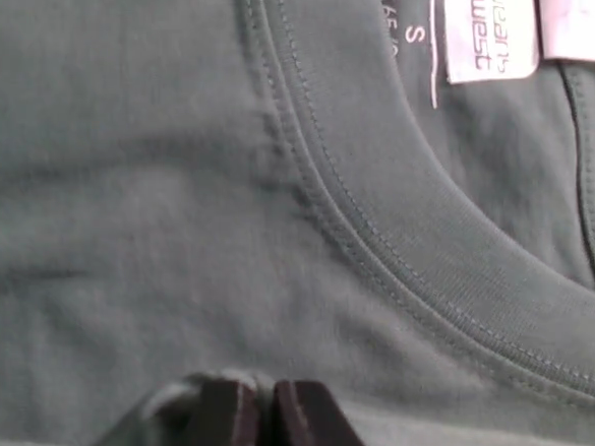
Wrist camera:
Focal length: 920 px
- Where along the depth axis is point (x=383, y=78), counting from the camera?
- about 193 mm
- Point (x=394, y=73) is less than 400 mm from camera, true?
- yes
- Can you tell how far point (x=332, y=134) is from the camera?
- about 190 mm
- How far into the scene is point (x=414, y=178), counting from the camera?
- about 196 mm
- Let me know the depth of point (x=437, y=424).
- about 200 mm
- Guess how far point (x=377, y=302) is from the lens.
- about 196 mm
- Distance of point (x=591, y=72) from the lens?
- about 207 mm
